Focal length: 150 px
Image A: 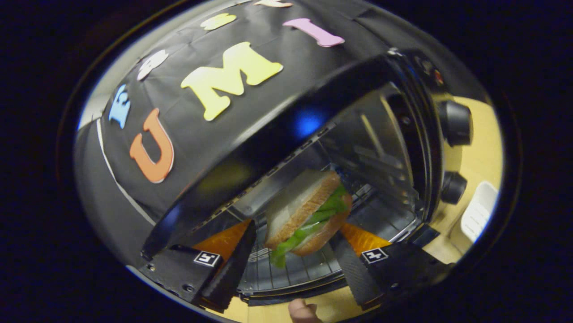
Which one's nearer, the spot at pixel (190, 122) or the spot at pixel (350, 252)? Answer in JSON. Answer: {"value": "spot at pixel (350, 252)"}
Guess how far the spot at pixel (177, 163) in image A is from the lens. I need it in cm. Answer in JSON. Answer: {"value_cm": 43.9}
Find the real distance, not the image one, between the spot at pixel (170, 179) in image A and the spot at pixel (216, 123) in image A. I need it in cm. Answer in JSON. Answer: {"value_cm": 31.6}
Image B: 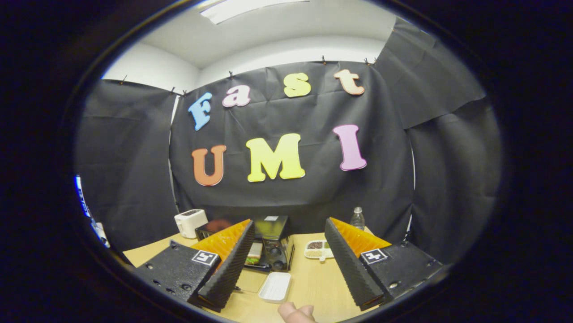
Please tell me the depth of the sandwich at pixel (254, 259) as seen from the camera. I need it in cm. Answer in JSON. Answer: {"value_cm": 40.8}
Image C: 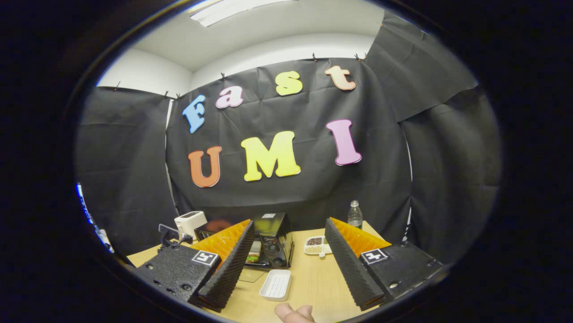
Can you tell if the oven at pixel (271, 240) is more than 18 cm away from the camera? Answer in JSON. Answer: {"value": true}
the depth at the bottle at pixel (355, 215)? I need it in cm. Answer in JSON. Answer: {"value_cm": 49.0}
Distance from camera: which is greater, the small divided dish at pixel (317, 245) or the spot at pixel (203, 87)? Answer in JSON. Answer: {"value": "spot at pixel (203, 87)"}
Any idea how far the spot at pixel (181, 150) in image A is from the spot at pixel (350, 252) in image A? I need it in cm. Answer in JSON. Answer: {"value_cm": 59.1}
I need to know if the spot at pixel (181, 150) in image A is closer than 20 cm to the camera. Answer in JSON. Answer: {"value": false}
